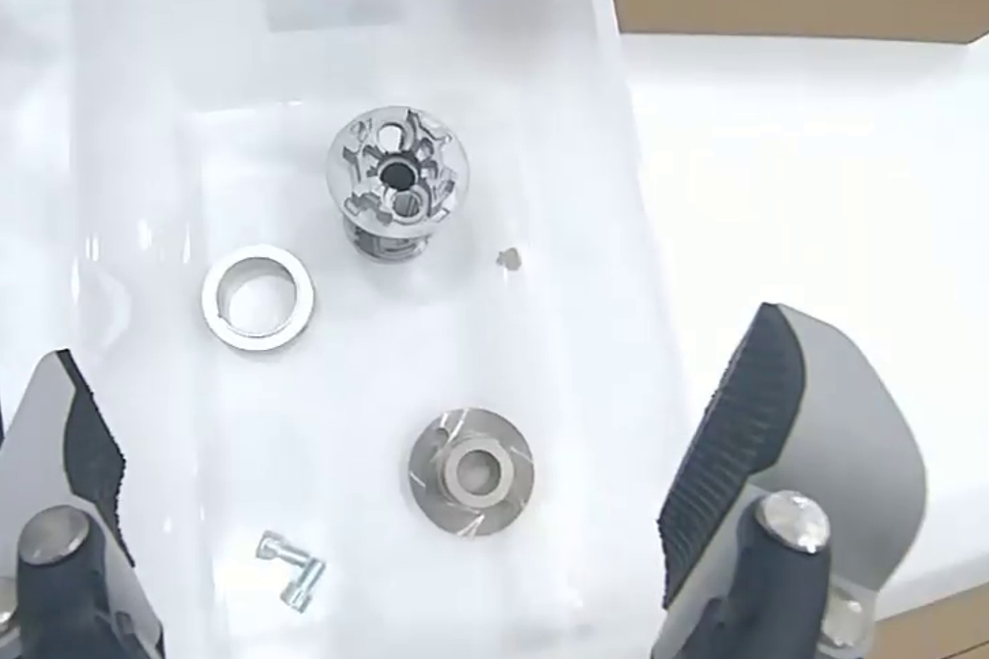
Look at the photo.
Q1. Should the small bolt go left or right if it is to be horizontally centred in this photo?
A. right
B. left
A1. A.

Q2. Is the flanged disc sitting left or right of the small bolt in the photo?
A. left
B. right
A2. B.

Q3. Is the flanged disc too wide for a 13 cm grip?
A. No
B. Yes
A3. A.

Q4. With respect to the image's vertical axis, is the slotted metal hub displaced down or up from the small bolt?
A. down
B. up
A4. B.

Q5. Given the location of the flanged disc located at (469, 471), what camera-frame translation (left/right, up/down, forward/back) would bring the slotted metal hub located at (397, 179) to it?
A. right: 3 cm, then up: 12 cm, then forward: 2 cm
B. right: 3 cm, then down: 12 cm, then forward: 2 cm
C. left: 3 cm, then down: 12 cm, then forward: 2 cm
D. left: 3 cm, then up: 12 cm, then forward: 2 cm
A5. B.

